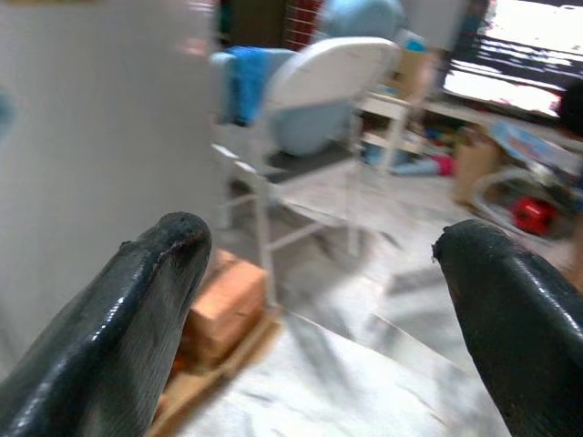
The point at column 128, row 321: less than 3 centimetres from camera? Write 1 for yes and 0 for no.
0
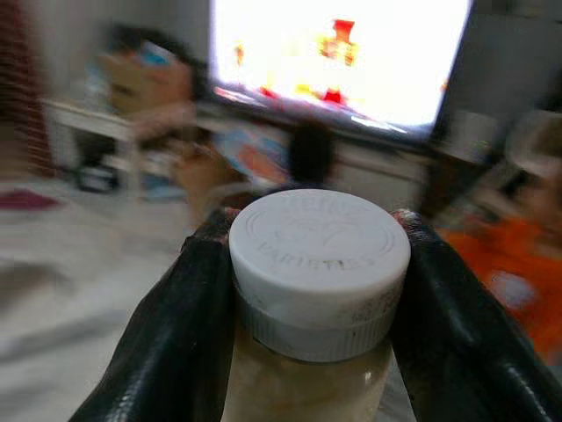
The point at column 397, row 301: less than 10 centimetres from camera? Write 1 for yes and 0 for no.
1
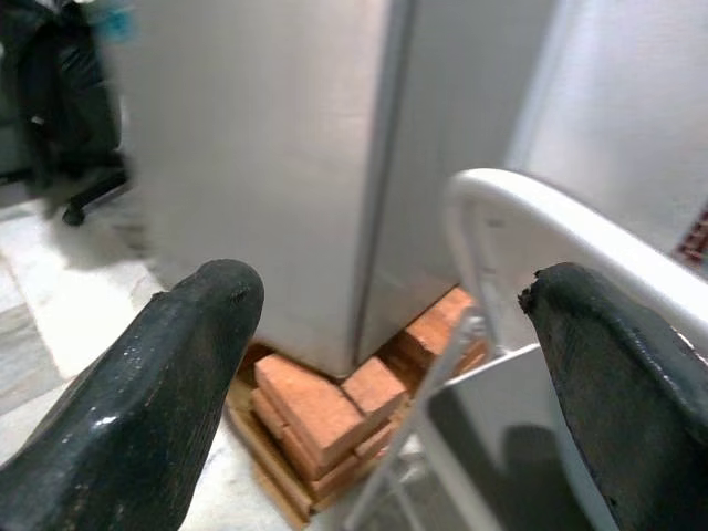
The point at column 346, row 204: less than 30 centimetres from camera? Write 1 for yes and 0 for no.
0
